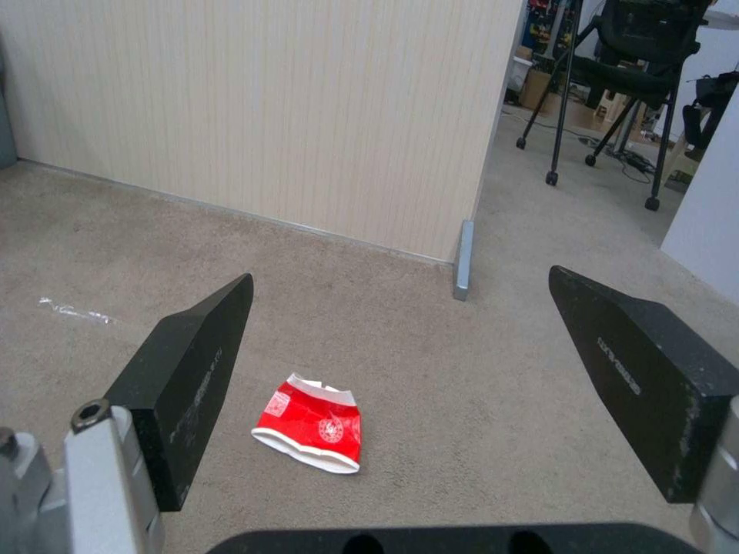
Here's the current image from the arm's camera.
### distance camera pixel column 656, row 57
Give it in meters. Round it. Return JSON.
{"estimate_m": 1.71}

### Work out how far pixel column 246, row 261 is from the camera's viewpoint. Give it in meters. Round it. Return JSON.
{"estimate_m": 0.89}

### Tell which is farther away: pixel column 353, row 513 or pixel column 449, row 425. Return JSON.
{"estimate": "pixel column 449, row 425"}

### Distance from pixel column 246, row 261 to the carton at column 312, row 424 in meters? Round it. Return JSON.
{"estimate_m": 0.42}

